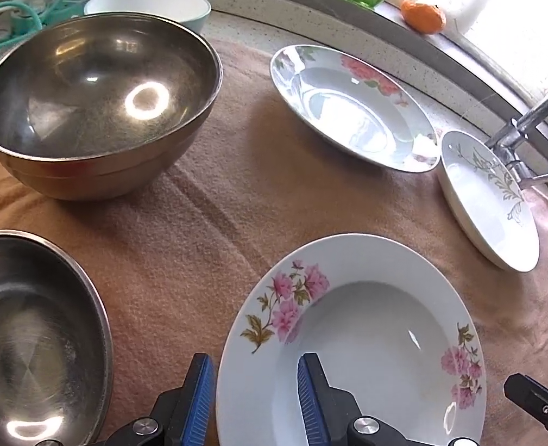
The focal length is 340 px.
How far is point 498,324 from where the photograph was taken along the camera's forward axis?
0.865ft

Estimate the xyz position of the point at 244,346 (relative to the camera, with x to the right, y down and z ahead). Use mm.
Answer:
(-14, 60, 155)

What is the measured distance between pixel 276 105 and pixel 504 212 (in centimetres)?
31.0

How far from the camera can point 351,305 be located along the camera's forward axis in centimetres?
20.1

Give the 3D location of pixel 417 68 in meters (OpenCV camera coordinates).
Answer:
(0.234, -0.261, 0.471)

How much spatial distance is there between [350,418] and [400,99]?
1.131 feet

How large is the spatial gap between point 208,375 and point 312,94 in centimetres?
28.0

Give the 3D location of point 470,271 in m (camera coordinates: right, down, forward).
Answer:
(0.187, 0.039, 0.275)

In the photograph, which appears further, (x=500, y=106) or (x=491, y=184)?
(x=500, y=106)

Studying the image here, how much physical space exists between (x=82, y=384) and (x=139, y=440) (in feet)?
0.311

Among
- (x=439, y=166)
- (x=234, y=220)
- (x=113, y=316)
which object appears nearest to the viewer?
(x=113, y=316)

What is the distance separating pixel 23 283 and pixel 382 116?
344 mm

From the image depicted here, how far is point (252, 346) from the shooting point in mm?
157

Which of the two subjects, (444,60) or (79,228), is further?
(444,60)

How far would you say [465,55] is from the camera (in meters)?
0.506

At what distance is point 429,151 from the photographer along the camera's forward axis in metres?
0.294

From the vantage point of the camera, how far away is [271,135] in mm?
264

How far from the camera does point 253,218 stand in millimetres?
220

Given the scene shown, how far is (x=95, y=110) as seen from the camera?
7.15 inches

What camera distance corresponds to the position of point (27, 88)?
0.502 ft

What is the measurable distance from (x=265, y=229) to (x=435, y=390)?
0.166m

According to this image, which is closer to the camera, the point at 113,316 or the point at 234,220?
the point at 113,316

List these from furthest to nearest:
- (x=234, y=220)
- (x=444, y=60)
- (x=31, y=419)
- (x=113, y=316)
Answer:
(x=444, y=60) → (x=234, y=220) → (x=113, y=316) → (x=31, y=419)
